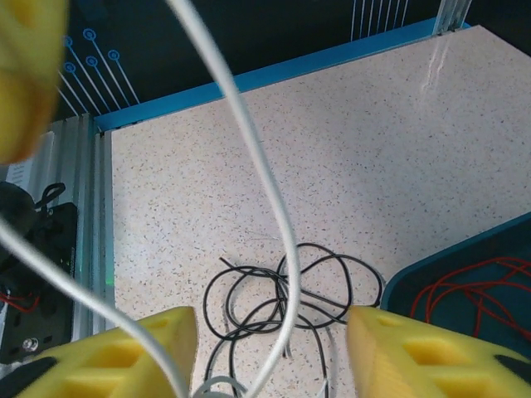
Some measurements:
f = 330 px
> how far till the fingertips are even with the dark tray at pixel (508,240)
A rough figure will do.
20 cm
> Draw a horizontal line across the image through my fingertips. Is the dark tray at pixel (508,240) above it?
yes
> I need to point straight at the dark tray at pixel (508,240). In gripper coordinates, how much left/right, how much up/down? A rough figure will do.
right by 23 cm / down by 10 cm
